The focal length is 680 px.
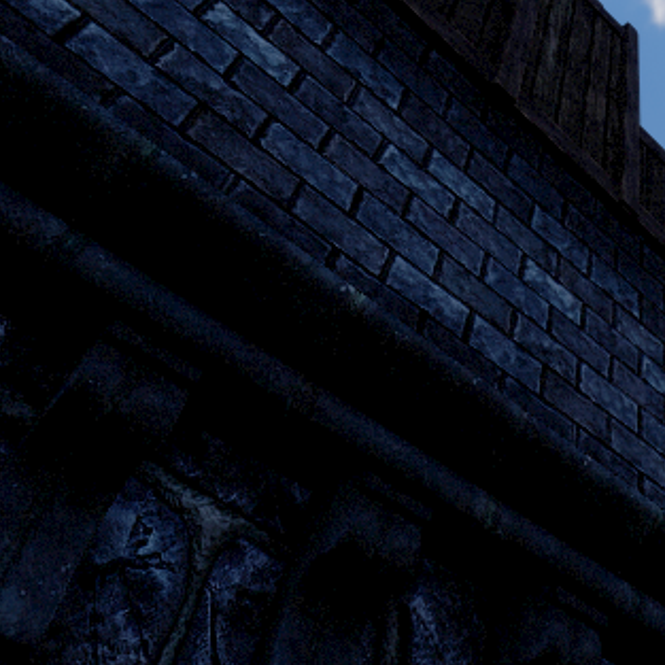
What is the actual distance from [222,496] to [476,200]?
181 cm

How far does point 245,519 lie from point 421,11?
8.03 ft

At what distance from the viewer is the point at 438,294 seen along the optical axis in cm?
290

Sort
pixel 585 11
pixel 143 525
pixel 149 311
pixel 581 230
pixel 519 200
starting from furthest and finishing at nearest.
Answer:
pixel 585 11 → pixel 581 230 → pixel 519 200 → pixel 143 525 → pixel 149 311

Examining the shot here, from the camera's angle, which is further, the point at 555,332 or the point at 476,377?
the point at 555,332

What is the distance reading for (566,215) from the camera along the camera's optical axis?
3751mm

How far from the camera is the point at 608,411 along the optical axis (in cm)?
328

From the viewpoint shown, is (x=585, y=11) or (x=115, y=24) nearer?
(x=115, y=24)

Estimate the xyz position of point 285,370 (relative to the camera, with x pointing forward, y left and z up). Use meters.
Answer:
(2.42, 0.15, -0.12)

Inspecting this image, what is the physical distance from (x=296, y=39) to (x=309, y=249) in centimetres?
109

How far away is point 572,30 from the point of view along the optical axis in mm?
4264

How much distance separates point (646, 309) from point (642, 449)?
972 millimetres

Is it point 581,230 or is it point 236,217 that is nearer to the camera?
point 236,217

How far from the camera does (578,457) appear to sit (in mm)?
2904

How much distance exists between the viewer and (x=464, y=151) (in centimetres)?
341

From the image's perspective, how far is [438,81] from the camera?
3.52 metres

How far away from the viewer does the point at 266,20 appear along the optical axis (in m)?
2.93

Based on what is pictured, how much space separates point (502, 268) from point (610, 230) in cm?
123

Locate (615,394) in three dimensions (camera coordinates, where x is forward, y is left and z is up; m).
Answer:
(3.36, -1.45, -0.31)

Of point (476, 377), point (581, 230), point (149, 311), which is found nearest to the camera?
point (149, 311)

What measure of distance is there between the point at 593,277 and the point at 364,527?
6.79 feet

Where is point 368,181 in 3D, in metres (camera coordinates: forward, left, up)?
(2.91, -0.17, 0.67)

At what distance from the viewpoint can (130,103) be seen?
94.0 inches
